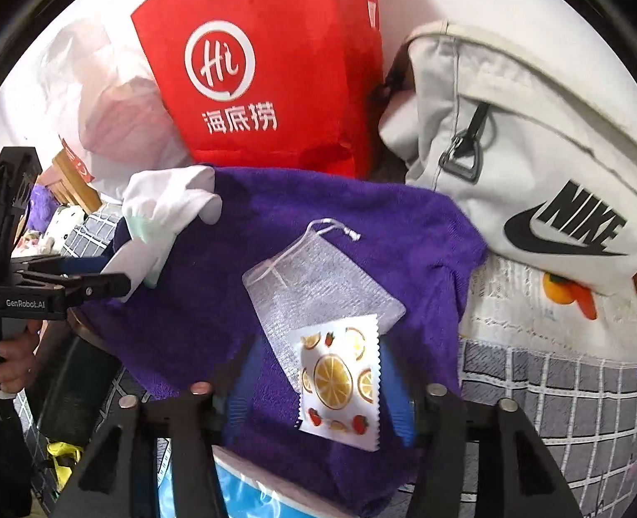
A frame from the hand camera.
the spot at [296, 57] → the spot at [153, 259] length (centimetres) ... 20.4
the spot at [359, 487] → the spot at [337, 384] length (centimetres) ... 5.4
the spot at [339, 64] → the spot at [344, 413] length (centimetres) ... 22.3
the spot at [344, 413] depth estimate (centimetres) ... 11.1
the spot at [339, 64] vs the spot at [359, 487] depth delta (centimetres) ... 6.8
